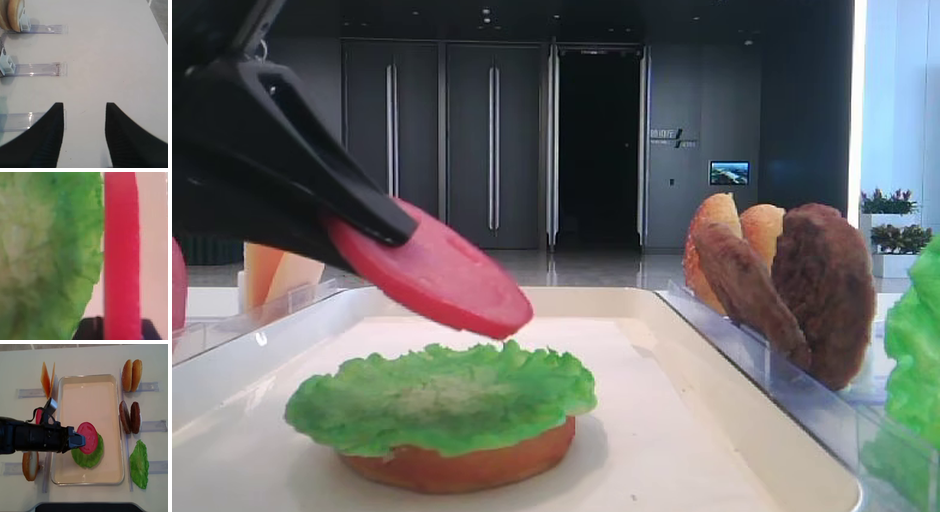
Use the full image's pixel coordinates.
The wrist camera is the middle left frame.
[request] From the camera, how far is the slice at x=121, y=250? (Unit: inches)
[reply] Maybe 3.6 in.
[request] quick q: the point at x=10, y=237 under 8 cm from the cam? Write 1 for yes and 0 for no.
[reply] 0
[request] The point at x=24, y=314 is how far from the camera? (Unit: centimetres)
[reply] Roughly 16.9 cm.
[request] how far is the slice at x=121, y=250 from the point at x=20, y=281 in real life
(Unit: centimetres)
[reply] Looks like 8.3 cm.
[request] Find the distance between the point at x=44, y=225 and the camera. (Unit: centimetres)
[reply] Roughly 17.5 cm from the viewpoint.
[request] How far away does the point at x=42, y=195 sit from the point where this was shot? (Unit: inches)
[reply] 6.8 in from the camera.
